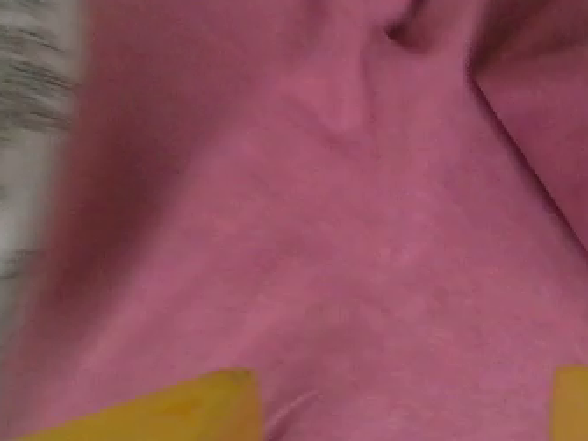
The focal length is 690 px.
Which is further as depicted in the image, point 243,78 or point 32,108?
point 243,78

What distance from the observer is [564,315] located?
0.760 feet

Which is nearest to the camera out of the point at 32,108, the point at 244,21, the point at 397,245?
the point at 32,108

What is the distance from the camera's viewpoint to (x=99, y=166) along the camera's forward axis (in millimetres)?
161

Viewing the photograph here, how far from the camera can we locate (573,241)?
237 mm

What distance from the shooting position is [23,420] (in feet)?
0.503

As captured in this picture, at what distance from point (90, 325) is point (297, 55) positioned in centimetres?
8.4

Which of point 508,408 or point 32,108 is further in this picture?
point 508,408

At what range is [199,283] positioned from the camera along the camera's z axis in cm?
17.2

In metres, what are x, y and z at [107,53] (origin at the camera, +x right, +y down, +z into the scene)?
(-0.043, -0.039, 0.164)

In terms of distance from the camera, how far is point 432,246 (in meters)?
0.206

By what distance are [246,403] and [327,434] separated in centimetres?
9.9

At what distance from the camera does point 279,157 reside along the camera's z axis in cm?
18.4

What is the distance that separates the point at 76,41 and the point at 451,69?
0.105 m

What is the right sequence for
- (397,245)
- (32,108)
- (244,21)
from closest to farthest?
(32,108), (244,21), (397,245)

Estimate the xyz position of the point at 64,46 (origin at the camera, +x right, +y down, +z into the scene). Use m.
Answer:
(-0.052, -0.040, 0.160)

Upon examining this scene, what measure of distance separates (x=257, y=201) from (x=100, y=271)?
0.137 ft

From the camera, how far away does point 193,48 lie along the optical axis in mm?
174

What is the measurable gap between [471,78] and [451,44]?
1.5 cm

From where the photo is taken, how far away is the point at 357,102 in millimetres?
192

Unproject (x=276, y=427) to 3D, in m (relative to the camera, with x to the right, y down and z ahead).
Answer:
(-0.004, 0.051, 0.178)

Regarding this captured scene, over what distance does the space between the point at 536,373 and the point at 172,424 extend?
0.565ft

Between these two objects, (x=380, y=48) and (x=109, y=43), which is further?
(x=380, y=48)
